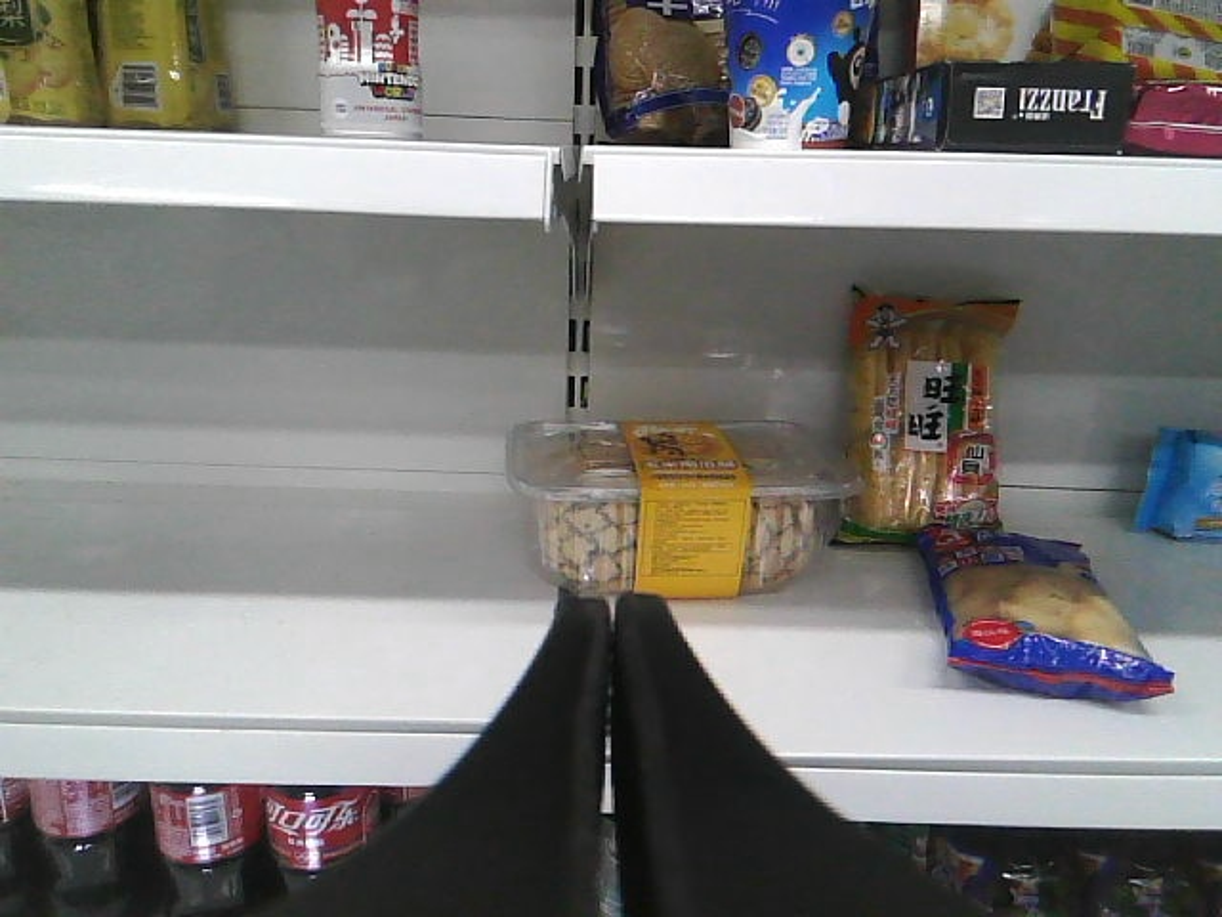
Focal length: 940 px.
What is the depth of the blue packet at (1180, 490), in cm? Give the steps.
True size ≈ 8.7 cm
Opposite edges: (1178, 537), (1184, 429)
Size in the image = sqrt((1184 - 1178)^2 + (537 - 429)^2) = 108 px
Distance from the camera = focal length * true size / size in the image = 940 * 8.7 / 108 = 75.7 cm
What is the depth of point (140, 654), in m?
0.56
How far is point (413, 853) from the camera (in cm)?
6.5
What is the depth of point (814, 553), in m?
0.65
